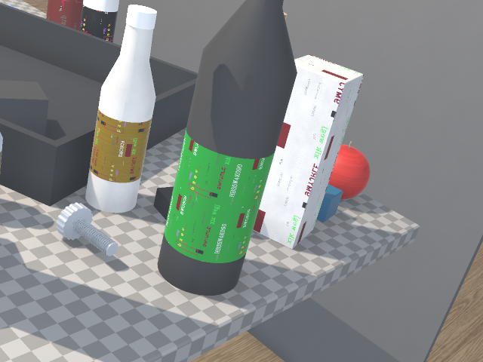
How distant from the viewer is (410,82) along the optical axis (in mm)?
1198

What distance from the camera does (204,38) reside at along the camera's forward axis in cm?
153.0

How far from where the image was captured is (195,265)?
626mm

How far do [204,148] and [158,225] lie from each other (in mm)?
191

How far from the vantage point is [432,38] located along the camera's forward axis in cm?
115.6

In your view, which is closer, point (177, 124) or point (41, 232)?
point (41, 232)

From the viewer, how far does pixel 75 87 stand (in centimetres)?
106.0

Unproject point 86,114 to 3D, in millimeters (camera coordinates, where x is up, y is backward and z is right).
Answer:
(101, -970, -235)

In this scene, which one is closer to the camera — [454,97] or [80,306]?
[80,306]

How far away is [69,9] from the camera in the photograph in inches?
45.97

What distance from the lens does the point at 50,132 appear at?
34.85 inches

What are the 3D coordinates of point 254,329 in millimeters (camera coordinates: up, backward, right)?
(-371, -1595, 33)

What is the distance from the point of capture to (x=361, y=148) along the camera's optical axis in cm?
129.6

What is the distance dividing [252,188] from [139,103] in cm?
17.3

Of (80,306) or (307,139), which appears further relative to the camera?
(307,139)

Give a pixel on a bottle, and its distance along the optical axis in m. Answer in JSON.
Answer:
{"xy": [124, 119], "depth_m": 0.690}

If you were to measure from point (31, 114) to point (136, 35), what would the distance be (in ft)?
0.835

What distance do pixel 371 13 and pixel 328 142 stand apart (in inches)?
23.85
